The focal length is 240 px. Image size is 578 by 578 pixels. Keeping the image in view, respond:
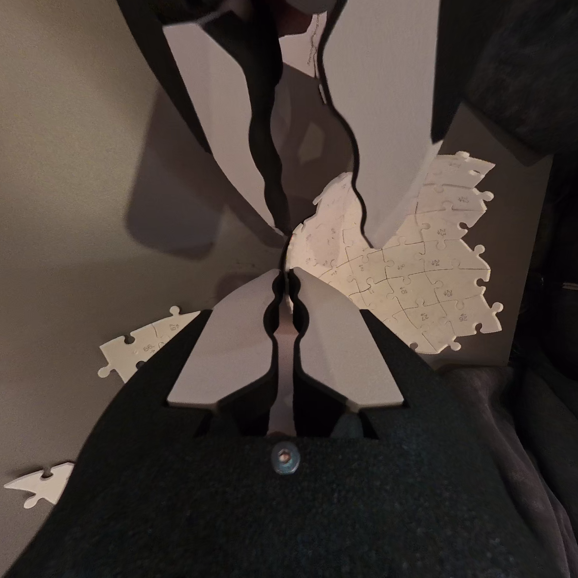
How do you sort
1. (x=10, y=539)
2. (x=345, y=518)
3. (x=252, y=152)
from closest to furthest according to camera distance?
(x=345, y=518)
(x=252, y=152)
(x=10, y=539)

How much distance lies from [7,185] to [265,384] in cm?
16.0

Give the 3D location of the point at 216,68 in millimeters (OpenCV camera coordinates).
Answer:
(-23, -70, 77)

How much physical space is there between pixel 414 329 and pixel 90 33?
0.255 meters

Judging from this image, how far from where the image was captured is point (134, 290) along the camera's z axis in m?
0.147

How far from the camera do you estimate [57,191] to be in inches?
4.96

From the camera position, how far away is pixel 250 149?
9.6 cm

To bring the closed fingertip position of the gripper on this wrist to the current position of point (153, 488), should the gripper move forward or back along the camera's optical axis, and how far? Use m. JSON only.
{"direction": "back", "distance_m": 0.098}

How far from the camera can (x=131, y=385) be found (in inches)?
2.64

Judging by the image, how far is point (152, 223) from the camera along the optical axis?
0.145 m

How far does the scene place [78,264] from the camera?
5.30 inches

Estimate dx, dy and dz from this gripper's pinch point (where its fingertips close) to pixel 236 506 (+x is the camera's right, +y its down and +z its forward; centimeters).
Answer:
(-0.8, 4.8, -10.0)

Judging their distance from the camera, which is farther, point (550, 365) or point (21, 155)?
point (550, 365)

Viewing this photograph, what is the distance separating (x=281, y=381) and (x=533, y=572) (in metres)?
0.172

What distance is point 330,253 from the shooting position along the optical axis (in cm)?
18.8

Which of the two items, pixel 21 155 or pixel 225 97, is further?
pixel 21 155

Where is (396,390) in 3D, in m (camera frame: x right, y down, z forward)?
(0.029, 0.027, 0.066)

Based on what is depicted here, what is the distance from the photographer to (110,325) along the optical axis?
0.479 ft

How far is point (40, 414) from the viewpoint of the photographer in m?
0.140

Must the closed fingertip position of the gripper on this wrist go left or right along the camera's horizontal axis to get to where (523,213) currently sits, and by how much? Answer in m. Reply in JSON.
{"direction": "right", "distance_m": 0.288}

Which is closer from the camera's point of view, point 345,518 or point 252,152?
point 345,518

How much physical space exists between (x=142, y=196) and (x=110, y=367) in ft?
0.337

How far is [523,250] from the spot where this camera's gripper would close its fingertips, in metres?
0.349

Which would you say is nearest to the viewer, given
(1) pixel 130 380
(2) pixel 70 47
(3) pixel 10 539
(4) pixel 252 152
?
(1) pixel 130 380

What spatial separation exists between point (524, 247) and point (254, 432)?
1.275 ft

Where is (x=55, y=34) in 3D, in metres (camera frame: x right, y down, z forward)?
(-0.111, -0.121, 0.115)

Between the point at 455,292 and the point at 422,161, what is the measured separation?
0.415 feet
